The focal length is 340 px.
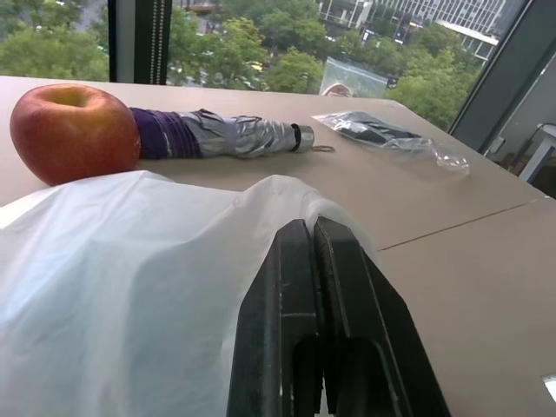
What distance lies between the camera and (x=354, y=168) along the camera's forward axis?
454 millimetres

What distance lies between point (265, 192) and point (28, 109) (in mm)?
222

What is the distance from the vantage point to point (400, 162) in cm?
51.2

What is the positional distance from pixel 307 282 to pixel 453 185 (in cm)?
50.5

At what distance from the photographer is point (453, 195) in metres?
0.473

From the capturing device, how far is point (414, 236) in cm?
35.7

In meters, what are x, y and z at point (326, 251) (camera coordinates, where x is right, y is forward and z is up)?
(0.011, 0.076, -0.009)

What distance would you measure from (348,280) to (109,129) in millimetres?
253

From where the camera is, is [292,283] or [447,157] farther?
[447,157]

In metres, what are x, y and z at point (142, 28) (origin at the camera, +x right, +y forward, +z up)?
(-0.271, 0.679, 0.364)

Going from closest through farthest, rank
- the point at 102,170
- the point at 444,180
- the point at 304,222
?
the point at 304,222
the point at 102,170
the point at 444,180

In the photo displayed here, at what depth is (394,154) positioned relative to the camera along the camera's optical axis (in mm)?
505

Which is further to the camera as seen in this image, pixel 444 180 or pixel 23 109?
pixel 444 180

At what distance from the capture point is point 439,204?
436 mm

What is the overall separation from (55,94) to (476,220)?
1.543ft

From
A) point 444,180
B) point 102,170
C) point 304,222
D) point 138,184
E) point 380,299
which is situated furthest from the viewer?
point 444,180

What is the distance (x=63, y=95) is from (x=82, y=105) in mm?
16

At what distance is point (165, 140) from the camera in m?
0.333

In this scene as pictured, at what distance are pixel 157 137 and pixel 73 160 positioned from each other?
0.090 metres

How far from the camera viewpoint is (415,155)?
509 millimetres

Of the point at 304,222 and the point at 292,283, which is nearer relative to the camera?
the point at 292,283

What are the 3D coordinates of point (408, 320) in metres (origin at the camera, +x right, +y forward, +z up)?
(0.024, 0.062, -0.020)

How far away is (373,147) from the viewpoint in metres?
0.512
